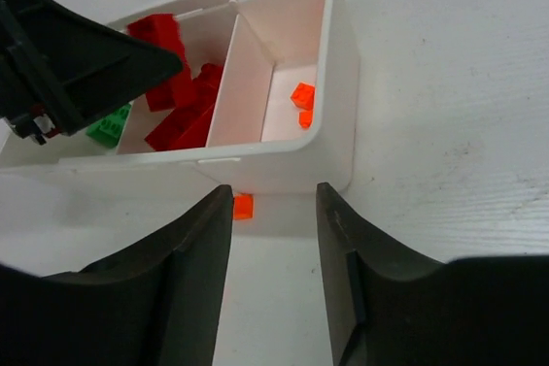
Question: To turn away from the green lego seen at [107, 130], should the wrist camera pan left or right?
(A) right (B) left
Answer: (A)

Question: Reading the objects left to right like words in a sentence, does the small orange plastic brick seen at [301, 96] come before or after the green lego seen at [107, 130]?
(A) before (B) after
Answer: (B)

